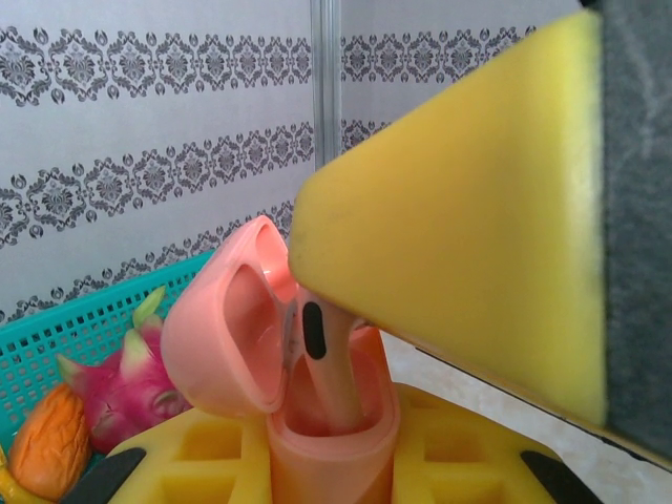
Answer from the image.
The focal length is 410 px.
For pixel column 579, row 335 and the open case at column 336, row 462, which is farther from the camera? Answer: The open case at column 336, row 462.
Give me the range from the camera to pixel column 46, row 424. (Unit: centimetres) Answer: 34.3 cm.
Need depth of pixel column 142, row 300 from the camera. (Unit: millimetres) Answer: 487 mm.
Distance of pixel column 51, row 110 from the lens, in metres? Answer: 0.431 m.
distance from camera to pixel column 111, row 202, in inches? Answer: 19.8 in.
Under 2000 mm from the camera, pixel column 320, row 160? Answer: Yes.
